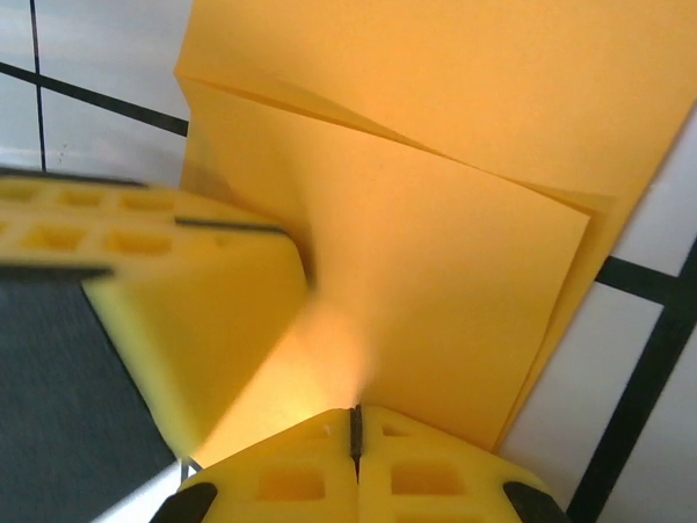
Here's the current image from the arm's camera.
| depth reading for the surface at column 586, row 237 | 6.3 centimetres |
| d(the surface at column 611, row 333, the surface at column 367, row 329) | 4.2 centimetres |
| farther of the surface at column 193, row 217 and the surface at column 611, row 333 | the surface at column 193, row 217 |
